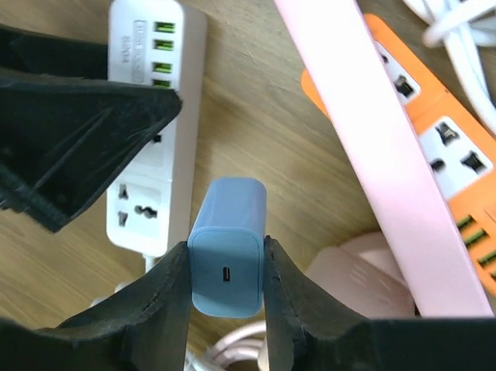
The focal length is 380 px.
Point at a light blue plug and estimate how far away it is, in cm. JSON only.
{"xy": [226, 239], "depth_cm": 13.1}
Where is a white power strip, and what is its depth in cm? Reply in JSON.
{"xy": [157, 35], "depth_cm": 21.4}
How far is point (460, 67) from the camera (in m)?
0.167
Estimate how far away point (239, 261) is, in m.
0.134
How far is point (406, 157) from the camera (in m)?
0.146
